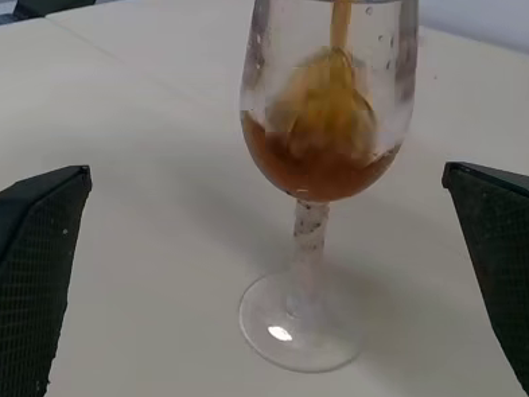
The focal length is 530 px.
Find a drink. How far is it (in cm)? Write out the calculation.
Position in the image: (312, 175)
Edges: (250, 151), (377, 179)
Apparent span = sqrt((377 - 250)**2 + (179 - 151)**2) = 130 px
Real span ~ 5.7 cm
Distance = focal length * real span / apparent span = 530 * 5.7 / 130 = 23.2 cm
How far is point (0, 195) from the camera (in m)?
0.08
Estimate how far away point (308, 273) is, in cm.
28.6
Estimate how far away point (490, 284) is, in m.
0.09
